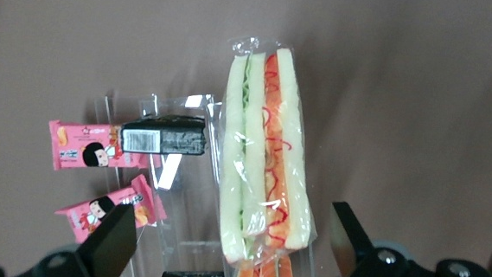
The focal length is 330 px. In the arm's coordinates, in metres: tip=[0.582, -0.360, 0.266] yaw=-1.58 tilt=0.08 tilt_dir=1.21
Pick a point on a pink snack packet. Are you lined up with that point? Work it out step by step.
Pink snack packet: at (79, 144)
Where the gripper would land: (246, 174)
Offset right in the picture ≈ -0.208 m
Offset up in the picture ≈ -0.024 m (measured in the arm's xy plane; from this camera angle, the point appears above the landing spot)
Picture right, in the arm's axes = (cos(yaw), sin(yaw)) = (cos(-1.58), sin(-1.58)) = (-0.009, -1.000)
Picture up, in the arm's axes = (-sin(yaw), cos(yaw)) = (1.000, -0.009)
Move = offset right × picture right + offset up × picture up = -0.208 × (-0.009, -1.000) + (-0.024) × (1.000, -0.009) = (-0.022, 0.208) m
Target = tip + move = (0.582, -0.360) + (-0.022, 0.208) = (0.560, -0.152) m
Distance to move = √((-0.022)² + 0.208²) = 0.209 m
Lined up (within 0.02 m)? 0.209 ≥ 0.02, so no
